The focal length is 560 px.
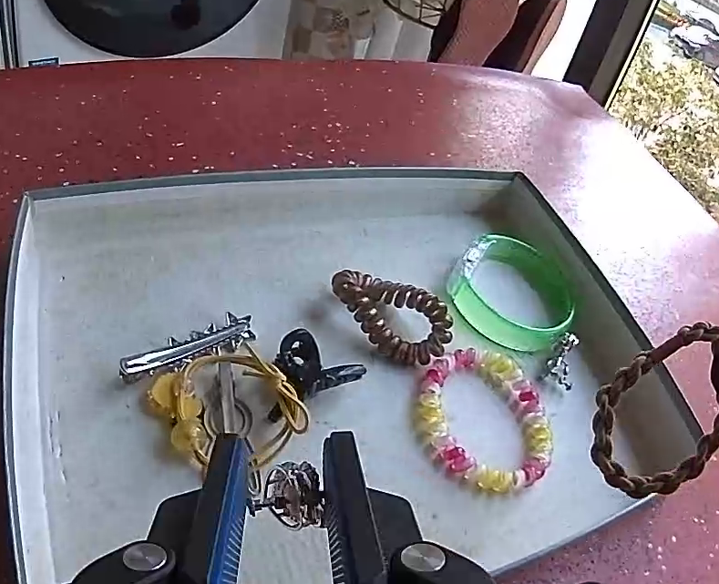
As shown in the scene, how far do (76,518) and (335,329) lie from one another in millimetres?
141

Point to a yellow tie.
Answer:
(220,402)

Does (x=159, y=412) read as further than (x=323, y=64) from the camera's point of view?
No

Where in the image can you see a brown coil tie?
[394,314]

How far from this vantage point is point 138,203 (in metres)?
0.257

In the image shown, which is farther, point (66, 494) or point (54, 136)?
point (54, 136)

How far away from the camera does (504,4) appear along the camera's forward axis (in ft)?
2.676

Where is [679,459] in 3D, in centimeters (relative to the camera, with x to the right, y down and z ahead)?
(16.4, 8.2, 24.3)

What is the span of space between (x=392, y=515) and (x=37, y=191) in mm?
227

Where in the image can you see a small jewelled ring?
(292, 494)

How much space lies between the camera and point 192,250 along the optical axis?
10.72 inches

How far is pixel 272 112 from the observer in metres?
0.389

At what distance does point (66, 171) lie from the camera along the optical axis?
0.975 feet

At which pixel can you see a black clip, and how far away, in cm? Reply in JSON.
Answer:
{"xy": [312, 364], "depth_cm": 22.2}

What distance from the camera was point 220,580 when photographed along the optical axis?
0.072 m

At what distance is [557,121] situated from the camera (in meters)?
0.511

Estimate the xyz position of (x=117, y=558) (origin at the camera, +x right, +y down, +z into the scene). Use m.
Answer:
(-0.034, 0.039, 0.070)

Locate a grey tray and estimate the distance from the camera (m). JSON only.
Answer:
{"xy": [25, 320], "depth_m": 0.204}

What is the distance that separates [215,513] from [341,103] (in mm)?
384

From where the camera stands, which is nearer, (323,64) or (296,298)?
(296,298)

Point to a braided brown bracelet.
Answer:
(648,412)

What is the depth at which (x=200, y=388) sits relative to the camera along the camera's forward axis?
218mm

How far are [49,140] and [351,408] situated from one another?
25.6 cm
